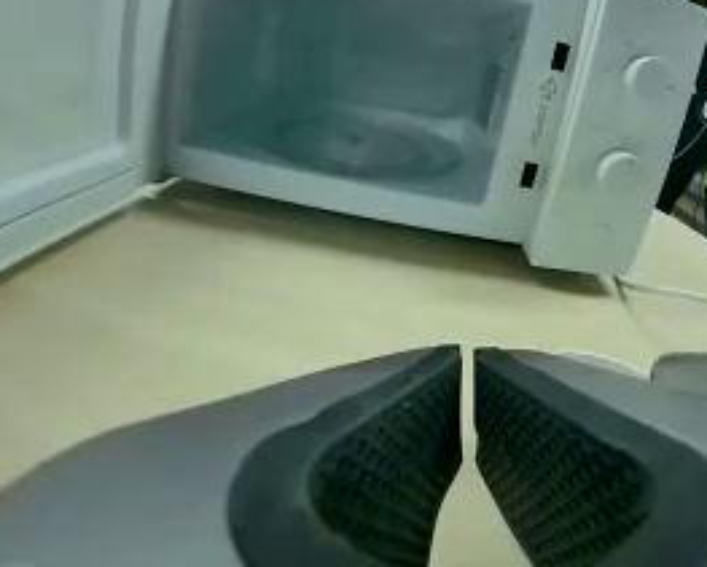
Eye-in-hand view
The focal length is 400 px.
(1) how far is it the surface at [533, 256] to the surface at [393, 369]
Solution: about 25.6 centimeters
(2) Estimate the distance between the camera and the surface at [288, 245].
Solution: about 33.8 centimeters
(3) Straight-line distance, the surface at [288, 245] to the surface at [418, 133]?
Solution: about 14.1 centimeters
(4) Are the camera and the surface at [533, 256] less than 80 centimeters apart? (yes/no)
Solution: yes
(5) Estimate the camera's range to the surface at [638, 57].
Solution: about 20.9 centimeters
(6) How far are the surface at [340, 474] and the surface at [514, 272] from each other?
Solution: about 29.8 centimeters
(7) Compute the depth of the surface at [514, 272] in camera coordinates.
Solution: about 33.9 centimeters
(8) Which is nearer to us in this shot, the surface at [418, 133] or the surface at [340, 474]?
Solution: the surface at [340, 474]
